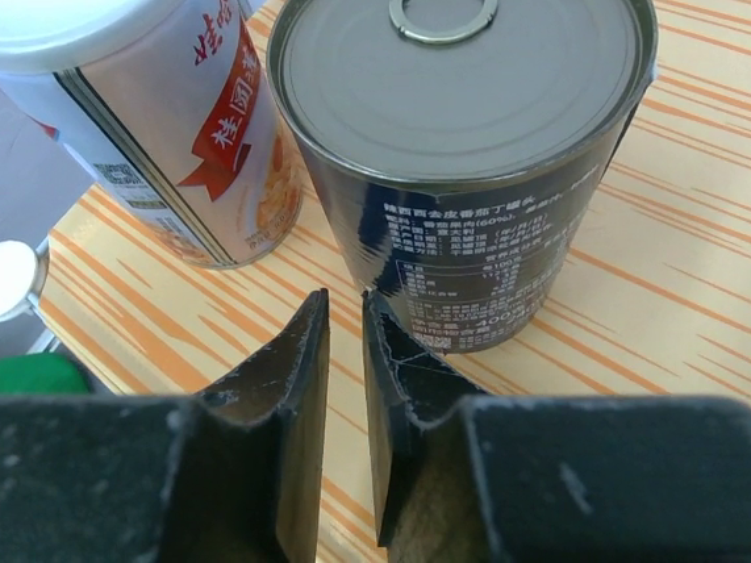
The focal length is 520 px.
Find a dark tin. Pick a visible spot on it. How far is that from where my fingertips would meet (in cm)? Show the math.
Where the fingertips would meet: pixel (344, 307), depth ≈ 14.9 cm
Dark tin: pixel (470, 129), depth ≈ 8.9 cm
Forward = object depth - fingertip depth = 8.9 - 14.9 = -6.0 cm
Right of the fingertips ≈ 2.3 cm
Down from the fingertips ≈ -3.8 cm
Straight-line distance = √(forward² + right² + down²) = √((-6.0)² + 2.3² + (-3.8)²) = 7.5 cm
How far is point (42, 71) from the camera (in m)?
0.108
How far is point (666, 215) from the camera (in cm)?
18.1
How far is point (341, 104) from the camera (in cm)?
9.7
